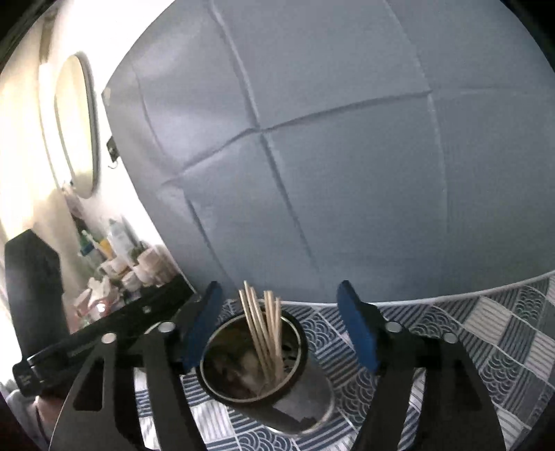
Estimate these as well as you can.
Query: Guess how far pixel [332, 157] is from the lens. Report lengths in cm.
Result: 23.2 centimeters.
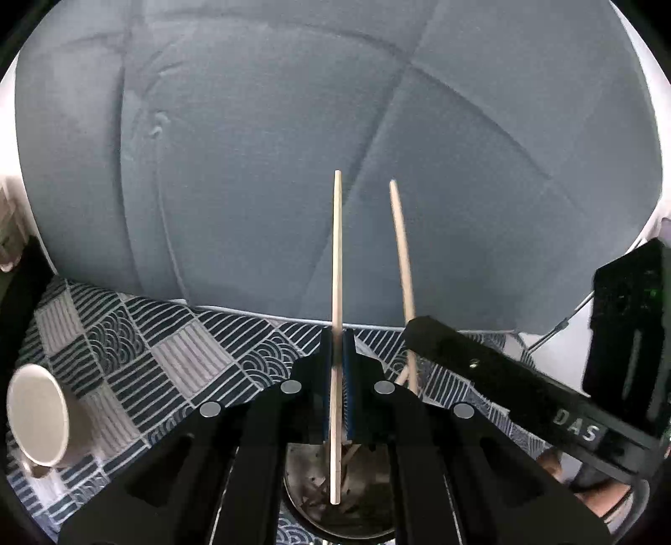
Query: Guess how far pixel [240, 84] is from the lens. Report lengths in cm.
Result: 12.8 centimeters.
